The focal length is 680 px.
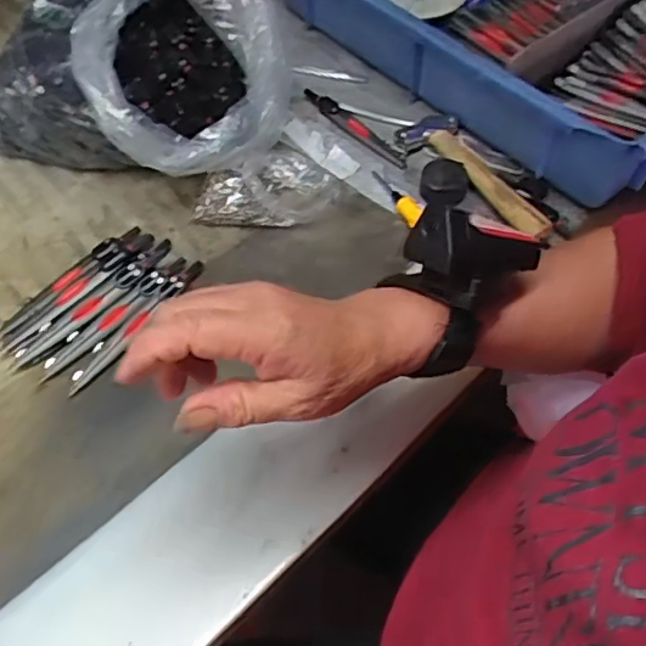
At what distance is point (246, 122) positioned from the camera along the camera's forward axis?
55.4cm

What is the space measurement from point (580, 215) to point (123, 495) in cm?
41.4

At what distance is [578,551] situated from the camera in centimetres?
27.4

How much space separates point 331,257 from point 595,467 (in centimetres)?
28.8

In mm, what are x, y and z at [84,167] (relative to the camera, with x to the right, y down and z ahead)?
(-199, -130, 579)

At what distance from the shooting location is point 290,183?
1.887 ft

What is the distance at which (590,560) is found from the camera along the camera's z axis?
267 millimetres

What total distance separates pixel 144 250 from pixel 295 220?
11.8 centimetres

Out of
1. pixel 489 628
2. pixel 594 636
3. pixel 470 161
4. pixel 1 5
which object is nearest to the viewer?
pixel 594 636

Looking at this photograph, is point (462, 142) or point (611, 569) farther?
point (462, 142)

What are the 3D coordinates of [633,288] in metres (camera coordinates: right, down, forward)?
(0.168, -0.018, 0.367)

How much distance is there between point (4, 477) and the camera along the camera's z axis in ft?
1.41

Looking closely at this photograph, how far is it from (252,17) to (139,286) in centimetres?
25.5

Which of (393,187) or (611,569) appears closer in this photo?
(611,569)

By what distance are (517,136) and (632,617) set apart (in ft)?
1.44

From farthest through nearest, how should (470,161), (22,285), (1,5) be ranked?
(1,5), (470,161), (22,285)

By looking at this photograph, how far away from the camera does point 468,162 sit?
1.886ft

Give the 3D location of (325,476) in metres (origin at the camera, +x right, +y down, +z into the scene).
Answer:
(0.002, 0.096, 0.427)

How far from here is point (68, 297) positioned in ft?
1.62

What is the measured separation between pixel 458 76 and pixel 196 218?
25.1 centimetres

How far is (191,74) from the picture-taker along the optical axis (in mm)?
575

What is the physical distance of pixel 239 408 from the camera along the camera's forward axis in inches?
11.83
